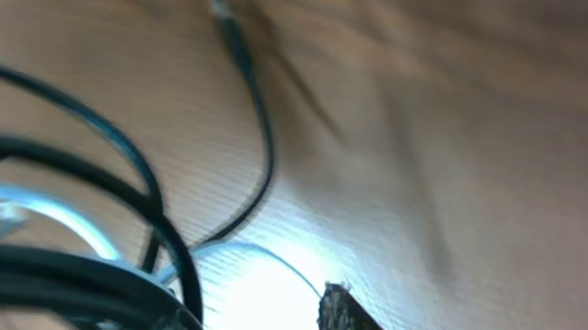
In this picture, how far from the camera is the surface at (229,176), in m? 0.239 metres
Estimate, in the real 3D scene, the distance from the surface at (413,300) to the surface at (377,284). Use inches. 0.7 inches
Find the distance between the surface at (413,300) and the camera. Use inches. 8.4 inches
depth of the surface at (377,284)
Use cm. 21.8 centimetres
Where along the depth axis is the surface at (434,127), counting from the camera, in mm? 211 millimetres
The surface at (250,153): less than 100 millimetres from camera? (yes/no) no
